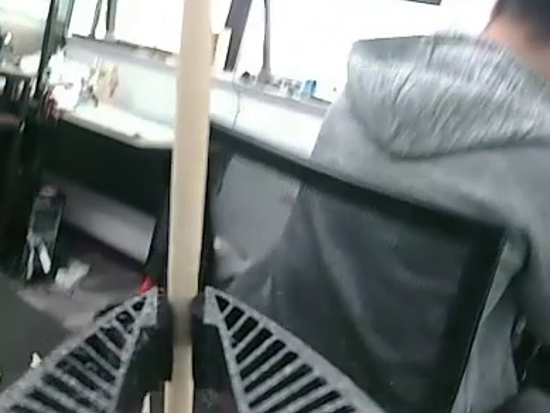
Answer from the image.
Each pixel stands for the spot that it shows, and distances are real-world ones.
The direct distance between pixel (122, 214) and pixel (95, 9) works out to 1.3 meters.
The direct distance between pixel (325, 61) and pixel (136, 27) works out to 1.0 meters.
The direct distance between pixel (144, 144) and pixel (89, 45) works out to 1.1 meters.
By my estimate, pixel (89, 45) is 2.9 meters from the camera.
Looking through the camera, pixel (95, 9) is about 3.1 meters away.
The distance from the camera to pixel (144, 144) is 2.1 meters.
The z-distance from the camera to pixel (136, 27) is 3.0 meters.
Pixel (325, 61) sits 2.7 meters from the camera.
